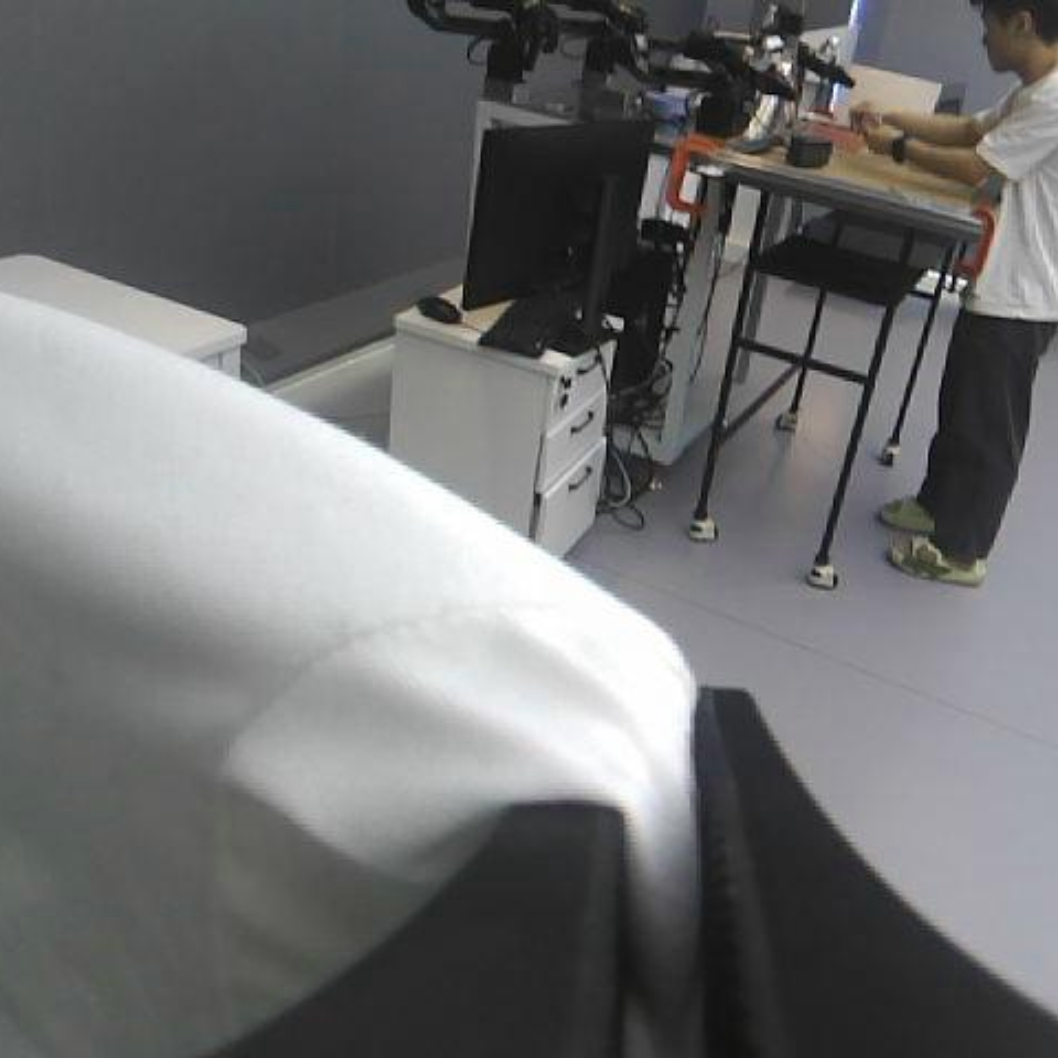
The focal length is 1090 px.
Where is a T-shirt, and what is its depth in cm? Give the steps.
Location: (1043, 144)
Edge pixels: (1028, 318), (1043, 78)
Size in pixels = √((1043 - 1028)² + (318 - 78)²) = 240 px
Real size ≈ 52.1 cm
Distance from the camera = focal length × real size / size in pixels = 1090 × 52.1 / 240 = 236.6 cm
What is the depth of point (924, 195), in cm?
254.5
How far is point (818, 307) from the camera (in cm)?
360.5
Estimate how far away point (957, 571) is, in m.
2.94
